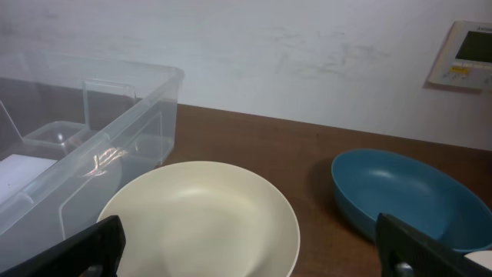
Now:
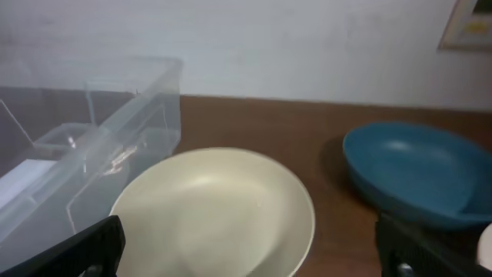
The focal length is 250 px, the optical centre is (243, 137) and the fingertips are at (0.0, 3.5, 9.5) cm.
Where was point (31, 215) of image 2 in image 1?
[27, 214]
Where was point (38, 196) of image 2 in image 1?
[35, 196]
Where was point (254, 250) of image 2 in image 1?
[239, 263]
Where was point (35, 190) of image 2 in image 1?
[34, 189]
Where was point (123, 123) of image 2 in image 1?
[123, 129]
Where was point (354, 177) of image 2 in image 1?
[339, 200]
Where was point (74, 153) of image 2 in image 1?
[72, 155]
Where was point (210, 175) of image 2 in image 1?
[201, 186]
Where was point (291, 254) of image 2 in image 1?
[276, 269]
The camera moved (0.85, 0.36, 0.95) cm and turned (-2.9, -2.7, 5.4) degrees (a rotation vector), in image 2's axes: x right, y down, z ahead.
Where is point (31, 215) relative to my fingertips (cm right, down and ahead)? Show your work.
In image 1: (27, 214)
Lens distortion: small
Without the rotation = (27, 214) rotated by (2.9, 2.7, -5.4) degrees = (57, 216)
Disparity in x = 57 − 31 = 26 px
Pixels from centre = 57 − 243 = -186 px
Depth = (focal length × move right − pixels from centre × move ahead) ÷ disparity = (250 × 0.85 − (-186) × 0.95) ÷ 26 = (212.5 − (-176.7)) ÷ 26 = 389.2 ÷ 26 = 15.0 cm
Right of the camera ≈ -12.9 cm
Down from the camera ≈ 4.7 cm
From the fingertips = (right, down, depth) − fingertips = (-12.9, 4.7, 15.0) − (0.0, 3.5, 9.5) = (-12.9, 1.2, 5.5) cm
Between the fingers? no
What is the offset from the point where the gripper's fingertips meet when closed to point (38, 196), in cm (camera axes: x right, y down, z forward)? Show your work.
In image 1: (35, 196)
Lens distortion: small
Without the rotation = (35, 196) rotated by (2.9, 2.7, -5.4) degrees = (62, 199)
Disparity in x = 62 − 38 = 24 px
Pixels from centre = 62 − 243 = -181 px
Depth = (focal length × move right − pixels from centre × move ahead) ÷ disparity = (250 × 0.85 − (-181) × 0.95) ÷ 24 = (212.5 − (-171.95)) ÷ 24 = 384.45 ÷ 24 = 16.0 cm
Right of the camera ≈ -13.3 cm
Down from the camera ≈ 3.8 cm
From the fingertips = (right, down, depth) − fingertips = (-13.3, 3.8, 16.0) − (0.0, 3.5, 9.5) = (-13.3, 0.3, 6.5) cm
Between the fingers? no
